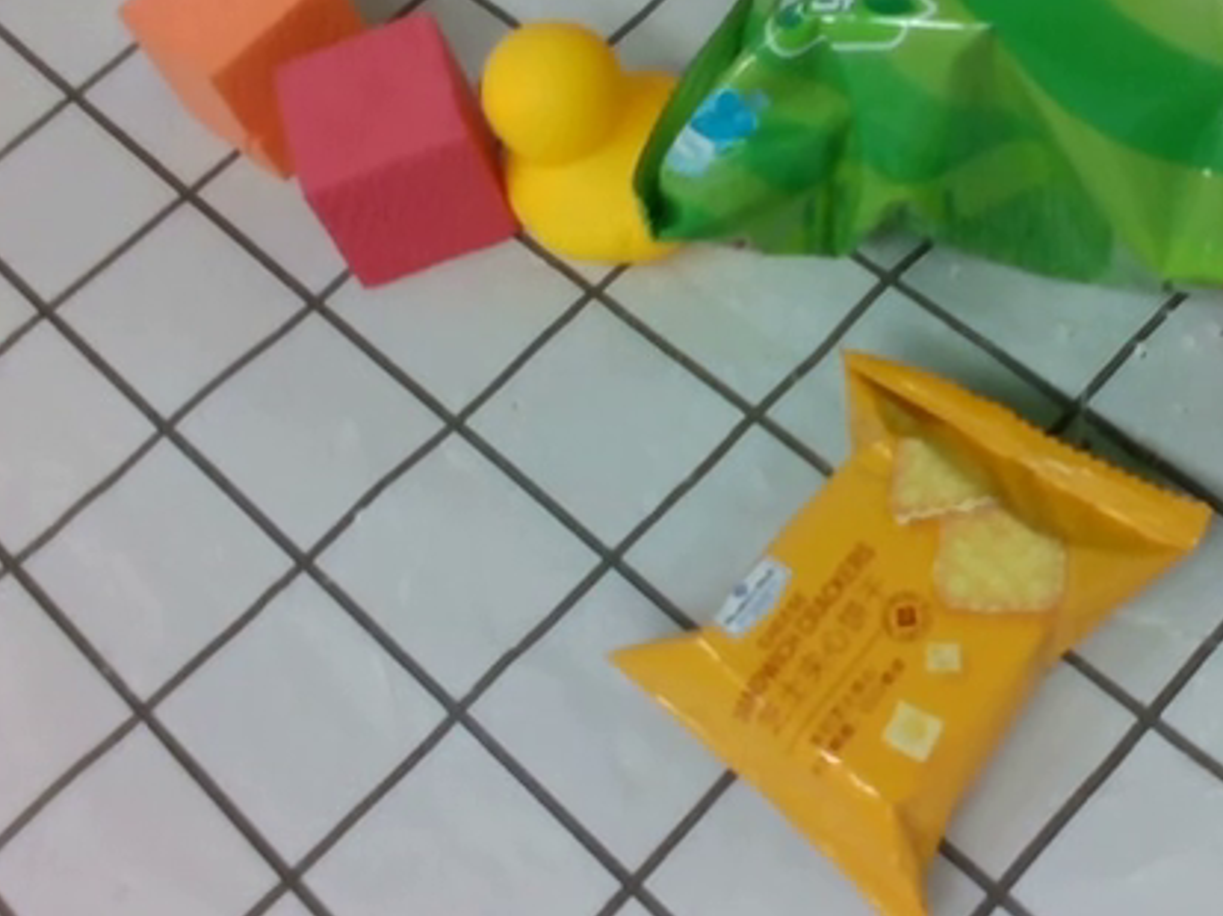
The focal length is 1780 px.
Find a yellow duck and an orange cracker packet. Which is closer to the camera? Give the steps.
Yellow duck: at (568, 116), depth ~ 35.2 cm
Orange cracker packet: at (872, 660), depth ~ 28.6 cm
Compare the depths: 28.6 < 35.2
Closer: orange cracker packet
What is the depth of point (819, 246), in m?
0.327
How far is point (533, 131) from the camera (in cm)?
35.1
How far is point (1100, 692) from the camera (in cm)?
30.4
